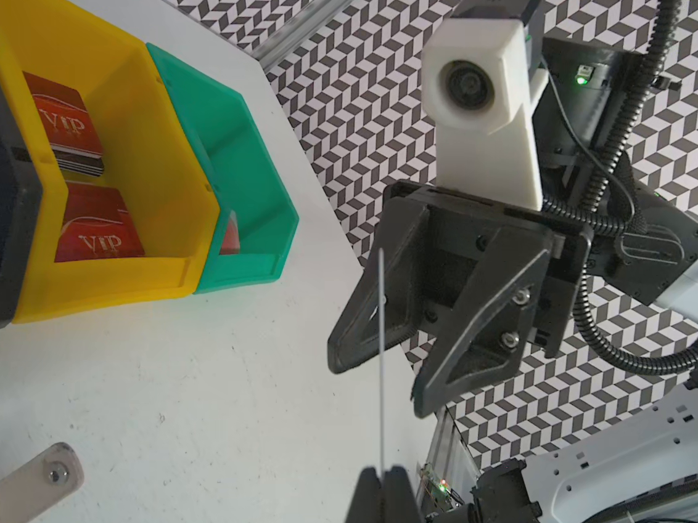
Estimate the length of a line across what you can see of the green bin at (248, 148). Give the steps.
Physical size ≈ 19.1 cm
Edge pixels: (212, 78), (253, 284)
Size in the image = √((253 − 212)² + (284 − 78)²) = 210 px
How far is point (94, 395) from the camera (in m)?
0.249
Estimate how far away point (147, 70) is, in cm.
31.6
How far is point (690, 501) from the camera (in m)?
0.358
